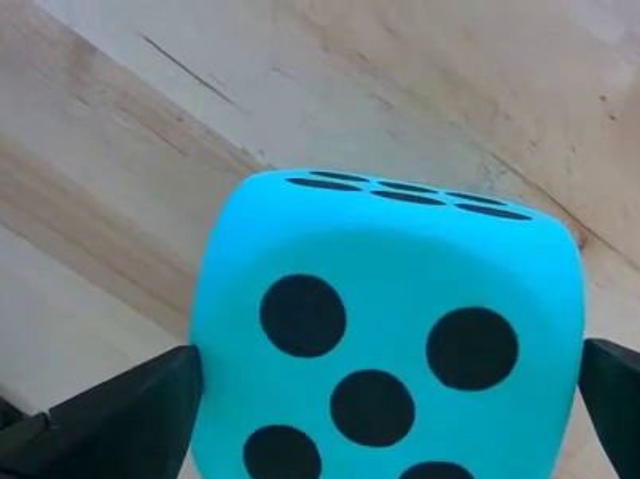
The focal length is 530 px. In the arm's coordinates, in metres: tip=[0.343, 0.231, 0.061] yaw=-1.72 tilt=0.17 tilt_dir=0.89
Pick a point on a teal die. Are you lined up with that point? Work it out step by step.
Teal die: pixel (389, 416)
Where the gripper would land: (405, 372)
Error right in the picture ≈ -0.003 m
Error up in the picture ≈ -0.009 m
Picture right, in the arm's axes = (cos(yaw), sin(yaw)) = (cos(-1.72), sin(-1.72)) = (-0.149, -0.989)
Picture up, in the arm's axes = (-sin(yaw), cos(yaw)) = (0.989, -0.149)
Move = error right × picture right + error up × picture up = -0.003 × (-0.149, -0.989) + (-0.009) × (0.989, -0.149) = (-0.008, 0.004) m
New position = tip + move = (0.343, 0.231) + (-0.008, 0.004) = (0.335, 0.235) m
Distance to move = √((-0.008)² + 0.004²) = 0.009 m
Lined up (within 0.02 m)? 0.009 < 0.02, so yes
